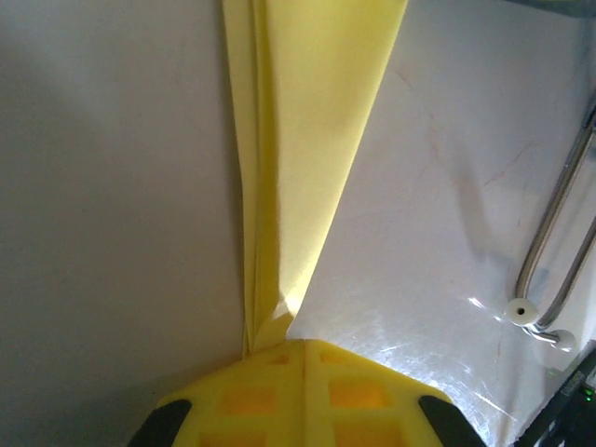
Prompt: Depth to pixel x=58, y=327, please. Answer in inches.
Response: 2.3

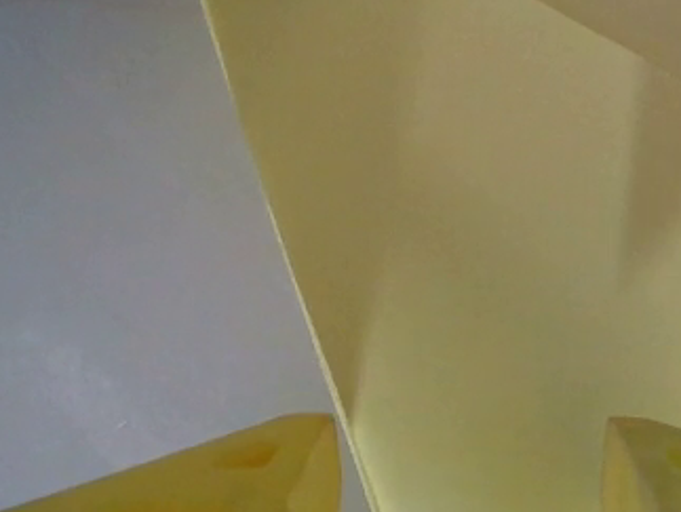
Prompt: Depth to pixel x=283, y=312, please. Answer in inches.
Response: 4.6

